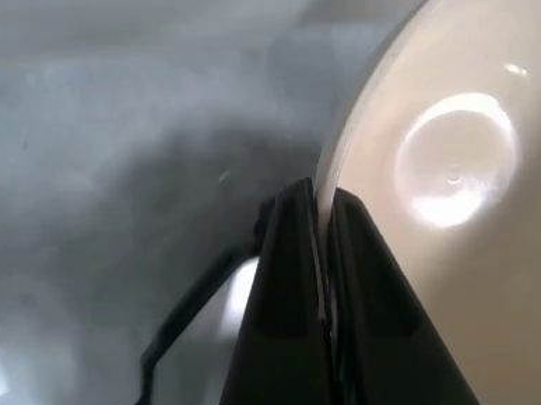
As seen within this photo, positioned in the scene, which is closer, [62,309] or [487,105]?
[487,105]

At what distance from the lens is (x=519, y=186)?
19.5 centimetres

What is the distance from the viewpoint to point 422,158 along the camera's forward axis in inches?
7.38

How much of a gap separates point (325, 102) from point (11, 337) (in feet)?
1.902

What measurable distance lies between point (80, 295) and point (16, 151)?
8.70 inches

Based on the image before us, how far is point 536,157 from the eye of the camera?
19.1 centimetres

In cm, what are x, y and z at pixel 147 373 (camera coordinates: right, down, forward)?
(-13.1, 18.4, 48.4)

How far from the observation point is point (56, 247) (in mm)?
654

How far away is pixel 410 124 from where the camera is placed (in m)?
0.180

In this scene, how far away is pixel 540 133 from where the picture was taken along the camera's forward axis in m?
0.189

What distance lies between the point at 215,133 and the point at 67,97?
0.202 metres

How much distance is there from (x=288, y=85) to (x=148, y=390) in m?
0.452

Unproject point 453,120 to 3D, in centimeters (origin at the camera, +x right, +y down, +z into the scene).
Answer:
(7.5, -3.3, 18.5)

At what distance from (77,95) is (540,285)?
0.599 metres

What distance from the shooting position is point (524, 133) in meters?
0.189

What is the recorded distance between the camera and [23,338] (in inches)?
26.38

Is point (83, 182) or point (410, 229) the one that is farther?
point (83, 182)

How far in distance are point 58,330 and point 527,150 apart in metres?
0.682

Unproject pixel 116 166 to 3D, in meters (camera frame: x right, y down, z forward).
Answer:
(-0.215, -0.049, 0.650)

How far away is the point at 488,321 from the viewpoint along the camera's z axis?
7.43 inches

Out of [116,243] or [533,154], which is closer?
[533,154]
